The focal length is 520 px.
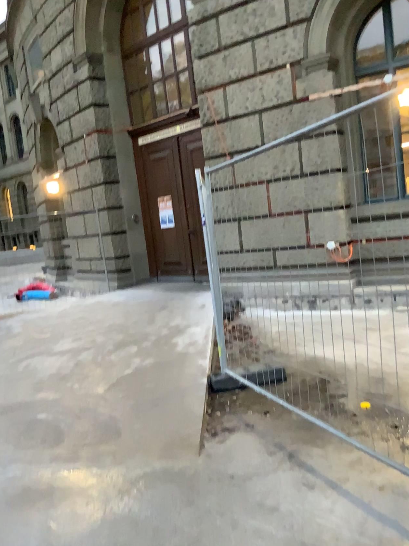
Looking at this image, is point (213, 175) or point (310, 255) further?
point (213, 175)

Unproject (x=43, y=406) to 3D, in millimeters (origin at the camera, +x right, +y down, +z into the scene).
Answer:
(-1385, 1149, 4486)

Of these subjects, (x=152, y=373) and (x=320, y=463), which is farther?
(x=152, y=373)

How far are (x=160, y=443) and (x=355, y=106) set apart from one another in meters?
2.47

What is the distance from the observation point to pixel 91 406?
4.36 meters

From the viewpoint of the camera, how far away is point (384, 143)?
2.37 meters

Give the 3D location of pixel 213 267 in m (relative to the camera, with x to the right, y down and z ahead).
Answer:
(0.08, -0.04, 4.57)

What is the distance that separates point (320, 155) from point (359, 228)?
529 mm

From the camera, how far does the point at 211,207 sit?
438cm

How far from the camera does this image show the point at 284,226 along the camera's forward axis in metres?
3.39

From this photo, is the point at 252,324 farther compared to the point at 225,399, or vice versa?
the point at 225,399

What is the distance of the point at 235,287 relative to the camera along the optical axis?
424cm

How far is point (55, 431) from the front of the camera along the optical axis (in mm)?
3938

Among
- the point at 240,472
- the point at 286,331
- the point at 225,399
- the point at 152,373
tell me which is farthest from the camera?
the point at 152,373

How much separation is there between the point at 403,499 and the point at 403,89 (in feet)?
6.41

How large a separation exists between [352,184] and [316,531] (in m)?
1.67

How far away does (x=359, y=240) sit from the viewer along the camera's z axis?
2628mm

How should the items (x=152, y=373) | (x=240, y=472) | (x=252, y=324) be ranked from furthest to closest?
(x=152, y=373) > (x=252, y=324) > (x=240, y=472)

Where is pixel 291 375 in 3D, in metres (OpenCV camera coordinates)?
(0.60, 0.70, 3.56)

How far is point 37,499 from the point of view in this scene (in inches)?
116

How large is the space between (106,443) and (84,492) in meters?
0.65

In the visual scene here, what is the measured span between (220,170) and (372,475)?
8.05 feet

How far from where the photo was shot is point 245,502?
2.70m
